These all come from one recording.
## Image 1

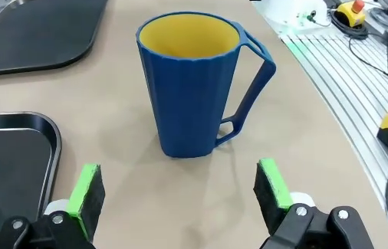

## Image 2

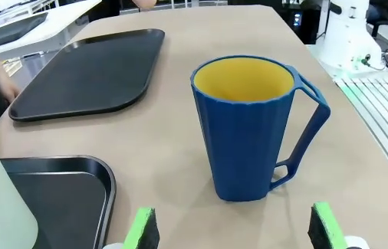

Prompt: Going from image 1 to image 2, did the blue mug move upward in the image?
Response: no

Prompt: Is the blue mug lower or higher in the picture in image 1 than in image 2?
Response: higher

